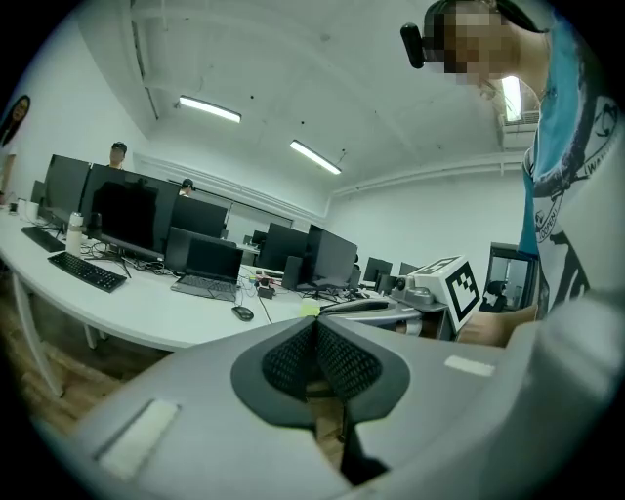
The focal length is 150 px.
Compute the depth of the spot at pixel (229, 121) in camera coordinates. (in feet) ~7.7 ft.
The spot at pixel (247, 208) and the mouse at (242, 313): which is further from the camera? The spot at pixel (247, 208).
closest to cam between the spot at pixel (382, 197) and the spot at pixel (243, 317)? The spot at pixel (243, 317).
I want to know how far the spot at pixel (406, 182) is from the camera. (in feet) ~8.3 ft.
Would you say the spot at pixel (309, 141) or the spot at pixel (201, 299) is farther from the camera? The spot at pixel (309, 141).
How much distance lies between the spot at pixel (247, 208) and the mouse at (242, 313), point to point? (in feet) ~12.0 ft.
